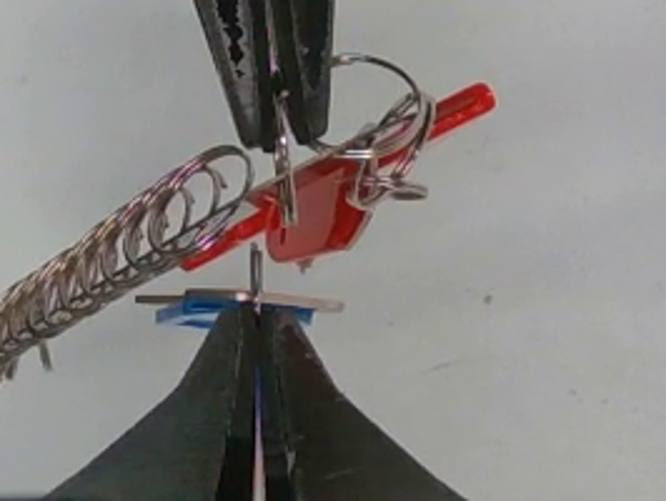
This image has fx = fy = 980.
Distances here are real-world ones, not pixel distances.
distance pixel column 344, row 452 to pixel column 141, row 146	31.5 centimeters
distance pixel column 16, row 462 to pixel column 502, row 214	22.8 centimeters
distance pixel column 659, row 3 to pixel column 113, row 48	26.0 centimeters
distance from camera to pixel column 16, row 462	36.7 centimeters
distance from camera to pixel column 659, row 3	47.2 centimeters
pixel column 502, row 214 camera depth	43.7 centimeters
